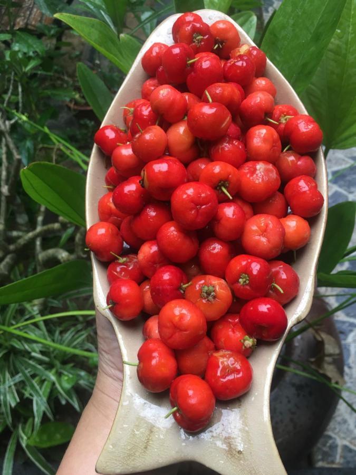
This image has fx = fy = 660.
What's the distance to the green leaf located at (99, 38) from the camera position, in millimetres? 415 millimetres.
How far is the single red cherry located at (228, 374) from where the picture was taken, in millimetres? 315 millimetres.
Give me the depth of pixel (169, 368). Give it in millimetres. 320 millimetres.
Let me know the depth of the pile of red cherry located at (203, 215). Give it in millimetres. 326 millimetres.
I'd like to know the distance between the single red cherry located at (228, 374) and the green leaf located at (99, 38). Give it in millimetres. 228 millimetres.
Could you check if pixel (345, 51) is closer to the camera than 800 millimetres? Yes.
